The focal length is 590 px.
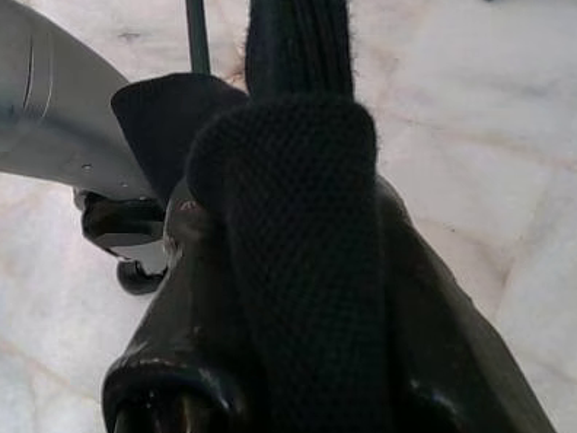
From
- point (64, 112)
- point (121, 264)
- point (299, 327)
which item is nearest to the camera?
point (299, 327)

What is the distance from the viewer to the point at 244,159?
60mm

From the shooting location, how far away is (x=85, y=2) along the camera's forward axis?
0.994 meters

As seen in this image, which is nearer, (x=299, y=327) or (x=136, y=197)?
(x=299, y=327)

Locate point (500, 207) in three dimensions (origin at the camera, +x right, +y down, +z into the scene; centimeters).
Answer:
(29.7, -1.4, 86.5)

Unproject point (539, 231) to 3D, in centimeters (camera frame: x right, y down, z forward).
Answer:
(34.4, 1.8, 85.3)

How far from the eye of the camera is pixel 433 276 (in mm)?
68

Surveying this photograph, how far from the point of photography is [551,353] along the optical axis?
2.631 ft

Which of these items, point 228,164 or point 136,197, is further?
point 136,197

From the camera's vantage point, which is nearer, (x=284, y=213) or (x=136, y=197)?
(x=284, y=213)

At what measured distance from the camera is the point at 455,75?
0.937 m

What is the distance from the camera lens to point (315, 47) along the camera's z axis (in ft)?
0.202

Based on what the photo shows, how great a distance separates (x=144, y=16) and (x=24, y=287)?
499mm

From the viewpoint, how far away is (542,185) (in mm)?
876

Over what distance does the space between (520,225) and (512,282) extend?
0.274 ft

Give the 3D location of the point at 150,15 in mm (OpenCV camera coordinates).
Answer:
(-241, -352, 981)

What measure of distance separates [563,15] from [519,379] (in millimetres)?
1043

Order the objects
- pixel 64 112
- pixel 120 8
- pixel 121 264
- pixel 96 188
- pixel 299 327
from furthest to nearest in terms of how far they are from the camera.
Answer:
pixel 120 8 → pixel 121 264 → pixel 96 188 → pixel 64 112 → pixel 299 327

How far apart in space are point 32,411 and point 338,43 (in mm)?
840

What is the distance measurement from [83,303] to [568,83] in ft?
2.607

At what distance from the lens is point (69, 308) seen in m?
0.815

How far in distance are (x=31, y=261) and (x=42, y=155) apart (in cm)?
59.2

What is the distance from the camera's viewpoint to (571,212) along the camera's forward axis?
0.862 meters
